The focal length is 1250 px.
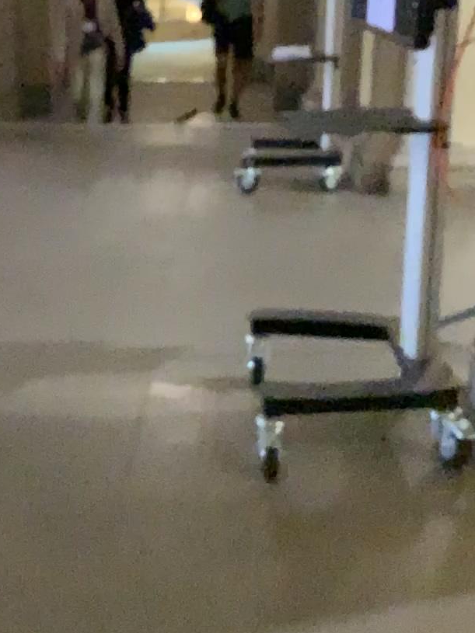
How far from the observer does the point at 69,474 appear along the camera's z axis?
336cm

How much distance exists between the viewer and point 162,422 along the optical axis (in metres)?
3.75

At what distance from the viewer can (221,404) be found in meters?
3.91

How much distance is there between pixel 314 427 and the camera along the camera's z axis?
3.68 metres

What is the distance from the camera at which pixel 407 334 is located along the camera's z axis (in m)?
3.64

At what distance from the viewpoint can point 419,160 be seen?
3.55 meters

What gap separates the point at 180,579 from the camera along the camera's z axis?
2810 millimetres

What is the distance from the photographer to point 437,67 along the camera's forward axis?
11.1 feet
